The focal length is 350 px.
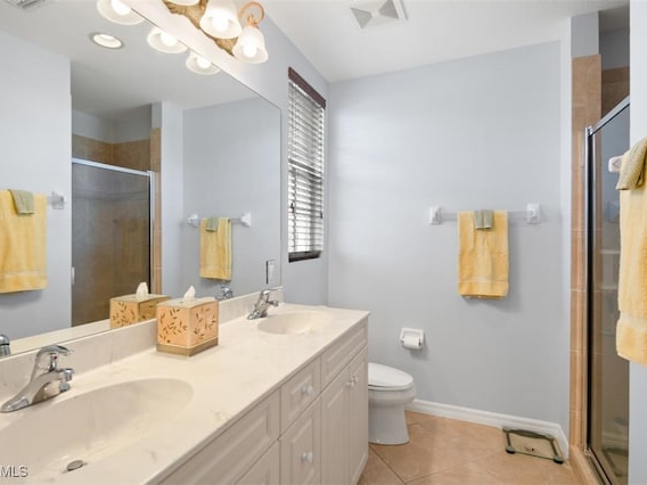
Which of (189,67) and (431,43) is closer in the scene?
(189,67)

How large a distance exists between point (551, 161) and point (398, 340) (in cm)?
153

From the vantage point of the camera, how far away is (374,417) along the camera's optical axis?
209 cm

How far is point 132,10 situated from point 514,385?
2.75 metres

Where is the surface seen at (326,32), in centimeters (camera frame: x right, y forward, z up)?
(1, 204, 124)

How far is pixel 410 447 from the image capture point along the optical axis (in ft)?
6.71

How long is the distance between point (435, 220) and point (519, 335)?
90cm

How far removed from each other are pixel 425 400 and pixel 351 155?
1861 mm

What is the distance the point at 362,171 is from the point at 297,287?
1018 mm

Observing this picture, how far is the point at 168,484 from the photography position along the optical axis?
60 cm

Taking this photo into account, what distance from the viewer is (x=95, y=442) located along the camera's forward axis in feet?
2.71

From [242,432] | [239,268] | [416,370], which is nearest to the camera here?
[242,432]

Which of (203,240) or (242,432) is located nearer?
(242,432)

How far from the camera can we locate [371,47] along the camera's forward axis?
2212 mm

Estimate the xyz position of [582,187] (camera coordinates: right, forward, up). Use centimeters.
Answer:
(141, 192, 30)

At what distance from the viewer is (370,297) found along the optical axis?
260 cm

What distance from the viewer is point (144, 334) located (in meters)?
1.14

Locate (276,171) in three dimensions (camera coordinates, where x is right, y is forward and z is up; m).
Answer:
(-0.28, 2.02, 0.42)

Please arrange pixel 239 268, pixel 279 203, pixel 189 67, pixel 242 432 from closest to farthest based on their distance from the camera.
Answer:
pixel 242 432 → pixel 189 67 → pixel 239 268 → pixel 279 203

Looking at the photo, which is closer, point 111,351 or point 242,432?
point 242,432

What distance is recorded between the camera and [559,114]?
215 centimetres

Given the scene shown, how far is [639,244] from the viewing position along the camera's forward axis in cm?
93

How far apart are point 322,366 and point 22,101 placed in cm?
118
